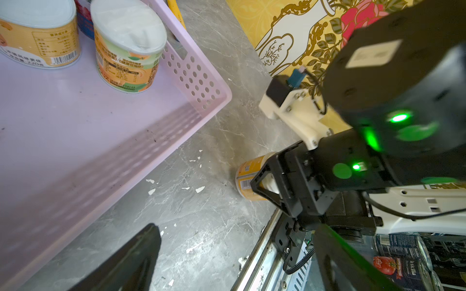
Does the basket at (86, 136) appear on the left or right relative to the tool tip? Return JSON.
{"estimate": "left"}
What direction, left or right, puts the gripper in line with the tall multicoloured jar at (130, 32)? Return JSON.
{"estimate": "left"}
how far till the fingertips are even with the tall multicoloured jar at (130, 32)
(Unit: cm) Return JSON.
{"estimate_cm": 15.7}
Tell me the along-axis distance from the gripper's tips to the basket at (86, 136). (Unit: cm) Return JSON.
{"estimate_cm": 11.7}
